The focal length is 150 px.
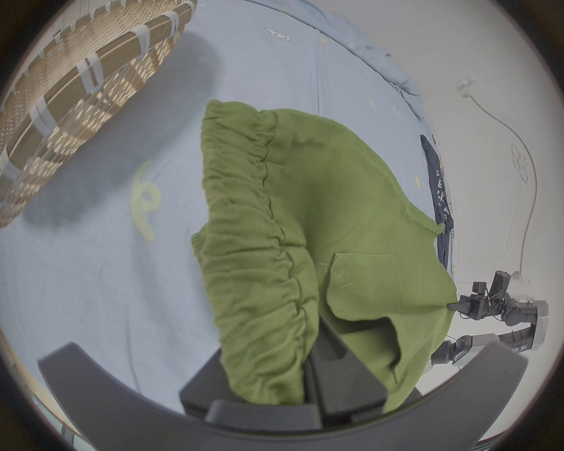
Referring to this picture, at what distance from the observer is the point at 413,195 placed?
0.274m

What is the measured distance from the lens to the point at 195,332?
84mm

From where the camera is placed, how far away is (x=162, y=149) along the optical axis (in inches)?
3.35

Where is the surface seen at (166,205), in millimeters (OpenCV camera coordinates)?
(-77, -13, 85)

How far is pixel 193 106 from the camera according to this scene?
0.314ft

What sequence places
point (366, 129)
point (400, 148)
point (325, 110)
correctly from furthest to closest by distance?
point (400, 148) > point (366, 129) > point (325, 110)

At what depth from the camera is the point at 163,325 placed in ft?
0.244

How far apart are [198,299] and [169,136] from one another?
121mm

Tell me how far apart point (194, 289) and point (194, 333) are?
0.034 metres

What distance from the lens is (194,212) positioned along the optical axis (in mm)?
94

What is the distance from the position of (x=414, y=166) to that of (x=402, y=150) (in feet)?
0.245

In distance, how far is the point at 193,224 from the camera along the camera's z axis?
0.093 m

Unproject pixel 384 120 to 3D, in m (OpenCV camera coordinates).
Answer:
(0.239, -0.244, 0.265)

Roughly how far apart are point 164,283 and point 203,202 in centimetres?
6.1

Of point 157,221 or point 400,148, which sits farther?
point 400,148

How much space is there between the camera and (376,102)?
264 mm

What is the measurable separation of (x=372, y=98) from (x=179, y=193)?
1.427 ft

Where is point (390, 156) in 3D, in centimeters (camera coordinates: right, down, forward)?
(21.1, -13.5, 24.0)

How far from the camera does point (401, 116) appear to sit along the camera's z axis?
0.358 meters

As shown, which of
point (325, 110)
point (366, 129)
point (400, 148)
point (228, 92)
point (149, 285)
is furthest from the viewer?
point (400, 148)

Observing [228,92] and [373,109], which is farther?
[373,109]

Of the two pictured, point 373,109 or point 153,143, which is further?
point 373,109

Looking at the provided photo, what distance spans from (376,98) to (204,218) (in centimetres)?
46.7
